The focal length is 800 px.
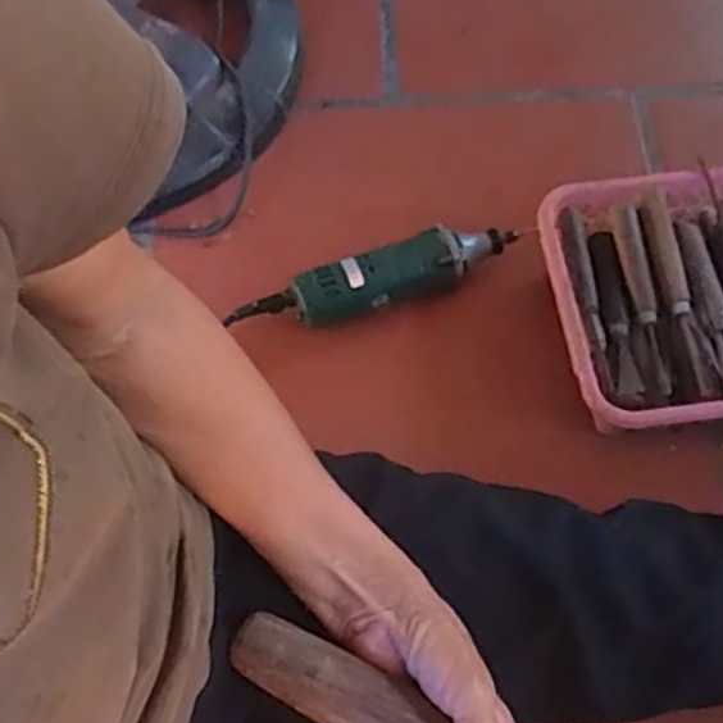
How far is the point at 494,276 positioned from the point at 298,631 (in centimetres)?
42.3

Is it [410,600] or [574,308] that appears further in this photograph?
[574,308]

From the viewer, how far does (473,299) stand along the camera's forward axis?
28.91 inches

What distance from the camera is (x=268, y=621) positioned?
416mm

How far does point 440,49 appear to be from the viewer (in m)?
1.05

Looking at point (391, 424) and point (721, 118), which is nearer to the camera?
point (391, 424)

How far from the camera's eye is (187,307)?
1.366 feet

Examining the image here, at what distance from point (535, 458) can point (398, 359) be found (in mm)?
150

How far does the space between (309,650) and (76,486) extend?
0.592ft

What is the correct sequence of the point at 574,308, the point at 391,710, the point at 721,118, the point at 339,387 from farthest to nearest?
the point at 721,118, the point at 339,387, the point at 574,308, the point at 391,710

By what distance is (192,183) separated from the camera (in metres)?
0.84

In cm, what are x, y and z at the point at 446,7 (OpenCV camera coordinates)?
(10.8, -43.9, 104.2)

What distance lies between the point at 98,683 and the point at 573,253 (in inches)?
20.55

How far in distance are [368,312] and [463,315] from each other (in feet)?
0.28

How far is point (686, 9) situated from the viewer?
0.98 metres

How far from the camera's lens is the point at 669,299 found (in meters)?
0.65

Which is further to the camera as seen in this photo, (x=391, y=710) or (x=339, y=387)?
(x=339, y=387)

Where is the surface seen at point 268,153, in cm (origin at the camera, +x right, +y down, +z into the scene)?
(-9.4, -21.1, 85.2)

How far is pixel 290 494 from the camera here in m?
0.42

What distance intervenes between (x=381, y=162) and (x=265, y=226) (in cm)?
13.9

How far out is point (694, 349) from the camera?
0.64 m

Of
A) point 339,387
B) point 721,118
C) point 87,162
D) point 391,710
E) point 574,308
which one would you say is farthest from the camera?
point 721,118

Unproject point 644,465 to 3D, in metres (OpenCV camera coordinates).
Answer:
(0.239, 0.088, 0.659)
